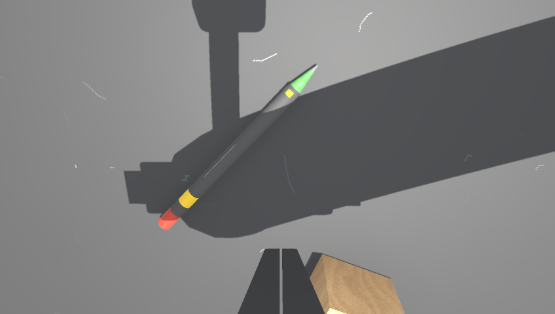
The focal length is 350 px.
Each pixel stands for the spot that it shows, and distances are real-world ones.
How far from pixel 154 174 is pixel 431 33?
0.174 meters

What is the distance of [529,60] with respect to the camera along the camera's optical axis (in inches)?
7.30

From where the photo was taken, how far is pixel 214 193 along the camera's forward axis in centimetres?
21.8

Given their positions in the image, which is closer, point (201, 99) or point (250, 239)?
point (201, 99)

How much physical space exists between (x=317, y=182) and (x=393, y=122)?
0.056m

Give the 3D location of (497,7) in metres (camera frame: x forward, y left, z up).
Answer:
(0.177, -0.110, 0.075)

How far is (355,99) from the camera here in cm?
19.5

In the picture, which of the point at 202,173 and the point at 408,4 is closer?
the point at 408,4

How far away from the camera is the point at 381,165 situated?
0.208 metres

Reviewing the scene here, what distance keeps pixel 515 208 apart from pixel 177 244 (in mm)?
211

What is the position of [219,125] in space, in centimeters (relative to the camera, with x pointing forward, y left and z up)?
(20.3, 3.3, 1.8)

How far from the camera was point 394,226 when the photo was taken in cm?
22.1

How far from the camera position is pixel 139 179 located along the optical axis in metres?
0.216

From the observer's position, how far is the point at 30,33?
189 millimetres

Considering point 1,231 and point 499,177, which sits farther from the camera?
point 1,231

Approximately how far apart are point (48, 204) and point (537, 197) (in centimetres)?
30.0

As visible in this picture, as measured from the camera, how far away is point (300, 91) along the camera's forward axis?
188 mm
